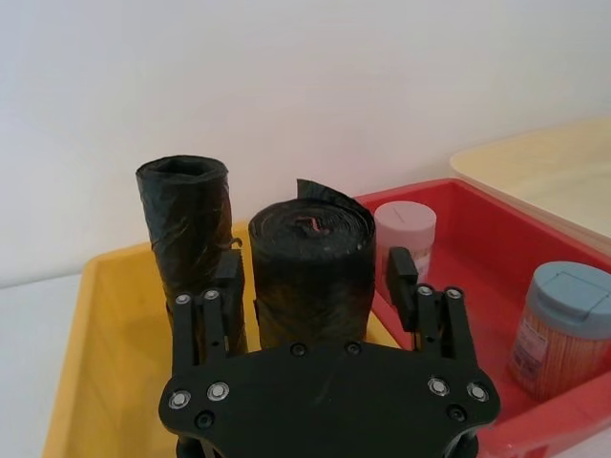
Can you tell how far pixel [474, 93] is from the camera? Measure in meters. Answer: approximately 0.481 meters
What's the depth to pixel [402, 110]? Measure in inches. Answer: approximately 17.4 inches
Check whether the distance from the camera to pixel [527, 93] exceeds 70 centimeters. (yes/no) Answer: no
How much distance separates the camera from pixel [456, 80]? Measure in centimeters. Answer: approximately 46.0 centimeters
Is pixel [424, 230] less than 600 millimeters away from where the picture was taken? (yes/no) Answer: yes
